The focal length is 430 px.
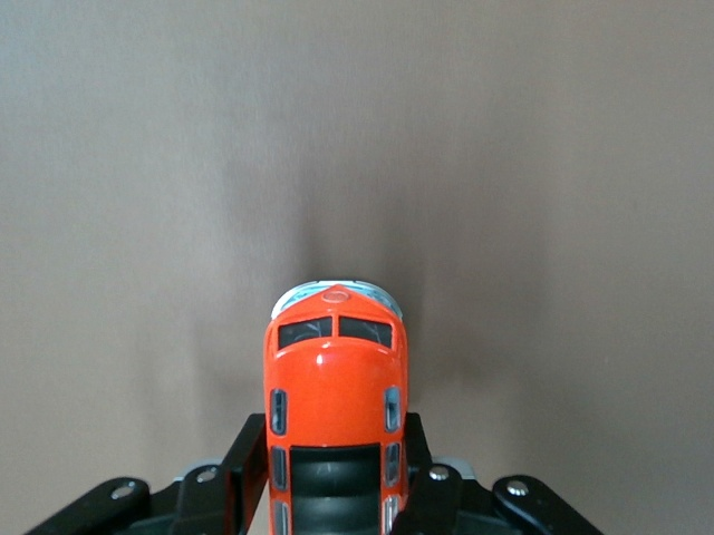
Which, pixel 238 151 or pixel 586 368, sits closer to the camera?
pixel 238 151

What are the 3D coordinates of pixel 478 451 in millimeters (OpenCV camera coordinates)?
(50, 77, 185)

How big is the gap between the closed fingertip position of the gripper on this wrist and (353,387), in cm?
5.2

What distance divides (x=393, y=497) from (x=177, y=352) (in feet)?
0.32

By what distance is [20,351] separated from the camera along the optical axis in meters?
0.17

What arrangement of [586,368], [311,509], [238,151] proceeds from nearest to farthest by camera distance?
[311,509] → [238,151] → [586,368]

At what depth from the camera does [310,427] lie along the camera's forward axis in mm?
122

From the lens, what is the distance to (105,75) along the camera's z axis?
155 millimetres

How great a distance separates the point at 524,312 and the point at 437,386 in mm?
47

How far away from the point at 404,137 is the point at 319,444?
4.45 inches

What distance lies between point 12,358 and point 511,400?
0.20m

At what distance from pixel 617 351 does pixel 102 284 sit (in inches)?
8.32

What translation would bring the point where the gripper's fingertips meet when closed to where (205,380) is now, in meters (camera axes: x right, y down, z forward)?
(-0.052, -0.019, 0.008)

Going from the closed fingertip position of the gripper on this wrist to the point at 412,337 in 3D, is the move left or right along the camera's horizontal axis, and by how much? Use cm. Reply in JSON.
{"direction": "right", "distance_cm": 3.1}

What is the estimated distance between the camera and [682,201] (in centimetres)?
17.6

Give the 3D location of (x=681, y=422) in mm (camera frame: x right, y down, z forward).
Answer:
(141, 67, 189)

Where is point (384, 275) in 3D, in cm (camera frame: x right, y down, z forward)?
(0.9, 0.1, 17.2)

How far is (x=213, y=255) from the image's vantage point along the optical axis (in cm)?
16.6

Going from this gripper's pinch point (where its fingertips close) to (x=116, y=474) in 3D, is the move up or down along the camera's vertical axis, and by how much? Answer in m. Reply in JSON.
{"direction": "down", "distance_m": 0.020}

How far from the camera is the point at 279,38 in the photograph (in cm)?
15.8

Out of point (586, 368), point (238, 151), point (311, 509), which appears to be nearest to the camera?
point (311, 509)

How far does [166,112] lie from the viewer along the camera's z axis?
15.8cm

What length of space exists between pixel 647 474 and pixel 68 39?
0.29m

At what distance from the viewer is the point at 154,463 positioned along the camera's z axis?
0.17 metres

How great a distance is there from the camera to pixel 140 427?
173 millimetres

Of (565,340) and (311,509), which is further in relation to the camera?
(565,340)

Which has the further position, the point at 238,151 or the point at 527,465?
the point at 527,465
